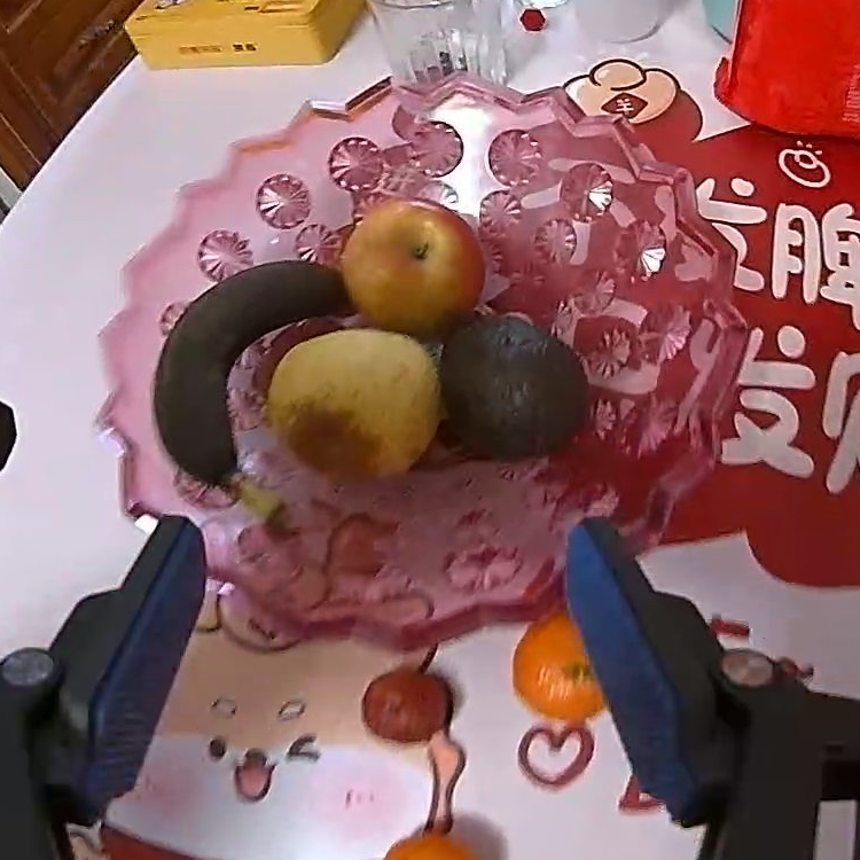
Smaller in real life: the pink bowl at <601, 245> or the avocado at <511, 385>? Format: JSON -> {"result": "avocado"}
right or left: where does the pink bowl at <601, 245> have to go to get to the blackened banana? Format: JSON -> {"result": "left"}
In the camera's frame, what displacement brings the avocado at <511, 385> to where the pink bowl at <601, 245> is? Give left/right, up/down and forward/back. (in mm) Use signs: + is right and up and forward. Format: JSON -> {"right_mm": 54, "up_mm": 63, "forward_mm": 52}
